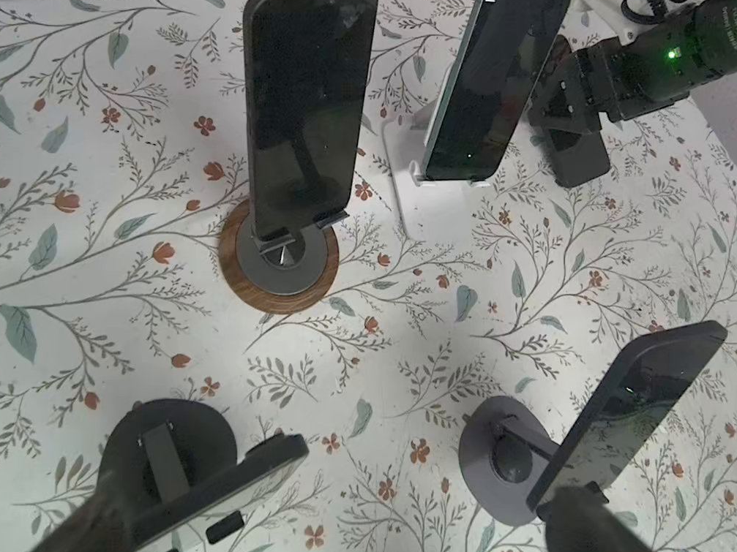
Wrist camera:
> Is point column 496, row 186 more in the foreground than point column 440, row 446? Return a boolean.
false
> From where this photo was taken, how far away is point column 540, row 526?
15.6 inches
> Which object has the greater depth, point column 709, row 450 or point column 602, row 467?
point column 709, row 450
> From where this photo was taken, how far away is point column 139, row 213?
13.9 inches
